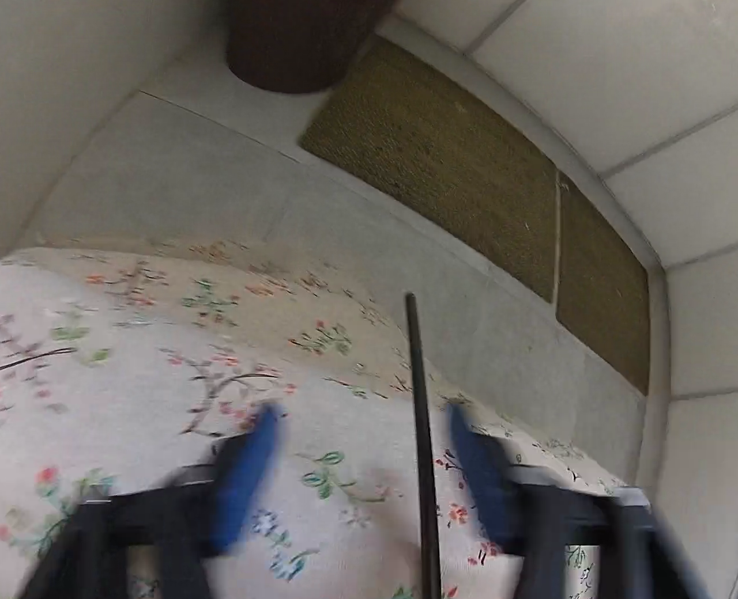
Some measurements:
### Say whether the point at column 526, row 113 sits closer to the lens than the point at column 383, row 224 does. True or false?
False

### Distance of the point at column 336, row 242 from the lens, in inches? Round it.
17 in

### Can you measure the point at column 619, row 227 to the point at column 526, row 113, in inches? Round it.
17 in

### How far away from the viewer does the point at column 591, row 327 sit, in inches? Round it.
25 in

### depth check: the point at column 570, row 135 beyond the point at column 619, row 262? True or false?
False

